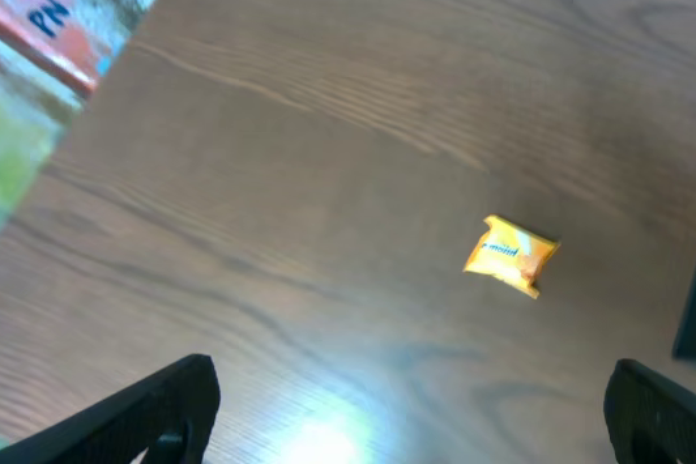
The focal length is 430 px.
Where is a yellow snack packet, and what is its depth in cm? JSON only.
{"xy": [512, 254], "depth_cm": 40.5}
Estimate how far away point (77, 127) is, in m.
0.531
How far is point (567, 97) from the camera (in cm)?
47.3
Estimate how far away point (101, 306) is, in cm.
46.2
